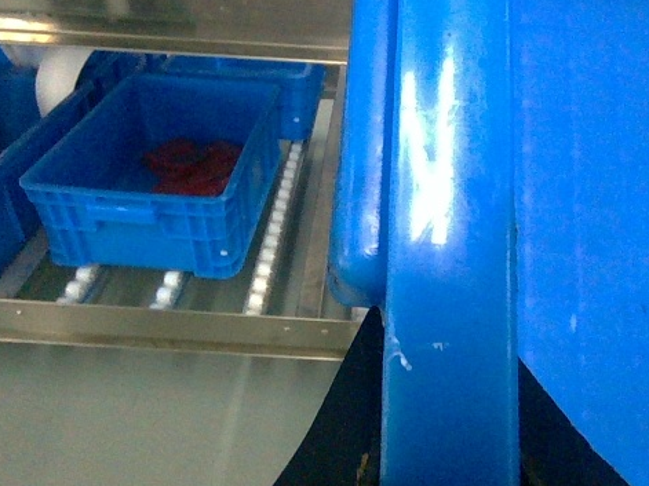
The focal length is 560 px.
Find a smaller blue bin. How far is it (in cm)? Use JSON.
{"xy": [108, 229], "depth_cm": 89.3}
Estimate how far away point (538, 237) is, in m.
0.230
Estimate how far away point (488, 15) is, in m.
0.075
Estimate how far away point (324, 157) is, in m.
1.228
